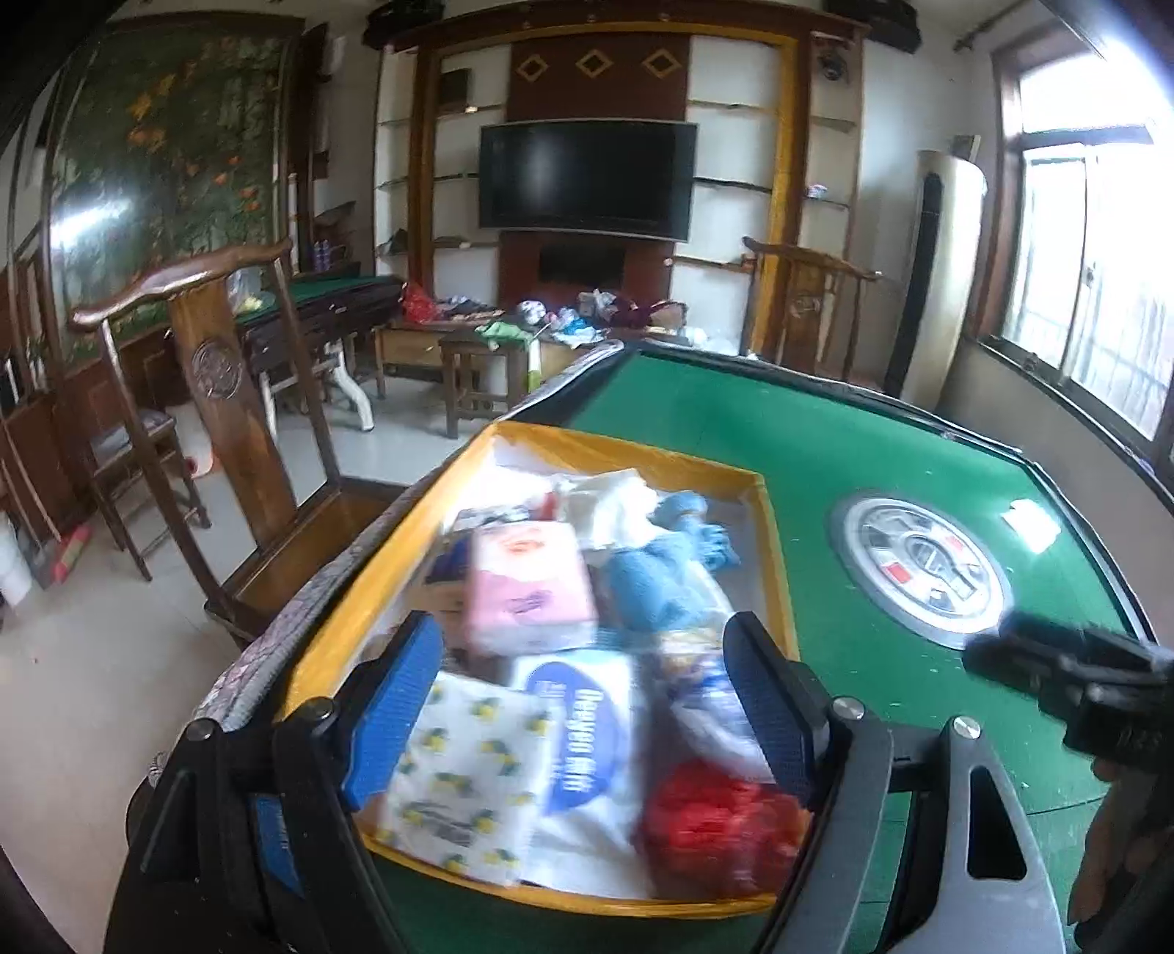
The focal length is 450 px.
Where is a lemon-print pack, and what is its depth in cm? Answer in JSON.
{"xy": [463, 778], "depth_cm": 12.1}
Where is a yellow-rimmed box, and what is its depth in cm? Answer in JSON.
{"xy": [774, 544], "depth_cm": 27.2}
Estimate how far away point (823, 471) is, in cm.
43.9
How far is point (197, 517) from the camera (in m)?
1.344
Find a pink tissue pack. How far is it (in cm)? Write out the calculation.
Position in the image: (530, 587)
Edge pixels: (464, 595), (590, 580)
Size in pixels = √((590 - 464)² + (595 - 580)²) = 127 px
Real size ≈ 5.7 cm
Depth = focal length × real size / size in pixels = 450 × 5.7 / 127 = 20.2 cm
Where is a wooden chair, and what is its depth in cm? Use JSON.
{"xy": [219, 410], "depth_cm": 51.7}
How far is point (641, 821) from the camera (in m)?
0.143
